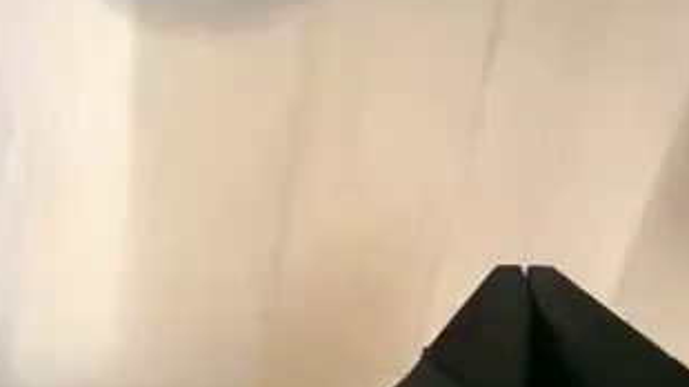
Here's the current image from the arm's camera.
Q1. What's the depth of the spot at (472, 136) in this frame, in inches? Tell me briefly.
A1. The range from the camera to the spot at (472, 136) is 7.5 inches.

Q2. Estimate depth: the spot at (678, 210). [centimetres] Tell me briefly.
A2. The distance between the lens and the spot at (678, 210) is 18.1 centimetres.

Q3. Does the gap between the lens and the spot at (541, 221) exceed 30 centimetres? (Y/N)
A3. N

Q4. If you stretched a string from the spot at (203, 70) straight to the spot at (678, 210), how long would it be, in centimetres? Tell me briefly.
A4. The spot at (678, 210) lies at a distance from the spot at (203, 70) of about 13.5 centimetres.

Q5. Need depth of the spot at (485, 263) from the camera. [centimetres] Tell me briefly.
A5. Along the camera's viewing axis, the spot at (485, 263) is 20.6 centimetres out.

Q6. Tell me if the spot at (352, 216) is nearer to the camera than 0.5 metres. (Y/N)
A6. Y

